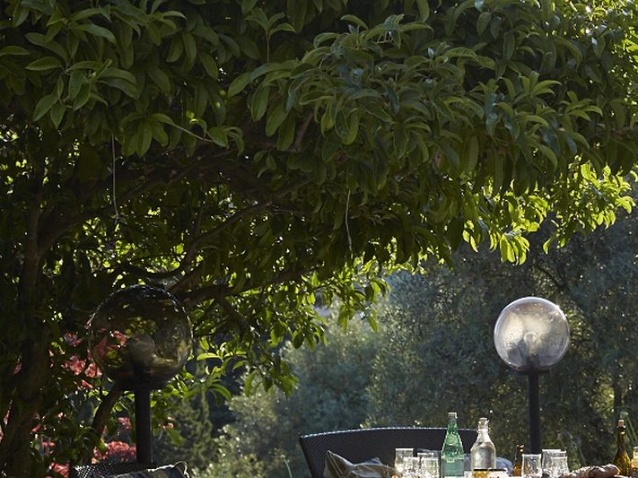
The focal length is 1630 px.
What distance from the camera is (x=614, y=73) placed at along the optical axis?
515 centimetres

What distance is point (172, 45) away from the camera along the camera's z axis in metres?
4.46

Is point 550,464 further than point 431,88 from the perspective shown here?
Yes

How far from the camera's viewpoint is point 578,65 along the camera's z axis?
5048 millimetres

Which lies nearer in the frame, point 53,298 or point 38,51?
point 38,51

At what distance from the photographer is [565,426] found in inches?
508

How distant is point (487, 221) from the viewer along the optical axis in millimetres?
6450

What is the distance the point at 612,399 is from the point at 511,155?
8549 millimetres

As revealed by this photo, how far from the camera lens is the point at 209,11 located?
184 inches

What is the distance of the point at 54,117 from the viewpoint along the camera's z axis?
430 centimetres

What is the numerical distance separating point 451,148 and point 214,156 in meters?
1.31

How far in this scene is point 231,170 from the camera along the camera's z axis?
222 inches

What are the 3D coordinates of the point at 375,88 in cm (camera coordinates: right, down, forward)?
(15, -40, 432)

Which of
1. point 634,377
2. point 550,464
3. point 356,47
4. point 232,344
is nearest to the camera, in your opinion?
point 356,47

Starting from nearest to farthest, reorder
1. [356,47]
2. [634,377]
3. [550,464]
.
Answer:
[356,47] < [550,464] < [634,377]

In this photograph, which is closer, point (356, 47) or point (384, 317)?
point (356, 47)

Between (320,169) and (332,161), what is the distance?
223 millimetres

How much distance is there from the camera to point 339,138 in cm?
437

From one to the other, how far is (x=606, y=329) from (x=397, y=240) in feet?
22.2

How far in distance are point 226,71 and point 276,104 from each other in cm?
43

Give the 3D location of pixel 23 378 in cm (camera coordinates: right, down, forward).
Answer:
(-106, 50, 593)

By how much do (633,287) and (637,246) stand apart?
0.44 metres

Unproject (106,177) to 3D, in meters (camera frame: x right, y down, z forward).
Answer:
(-0.73, -0.21, 5.70)
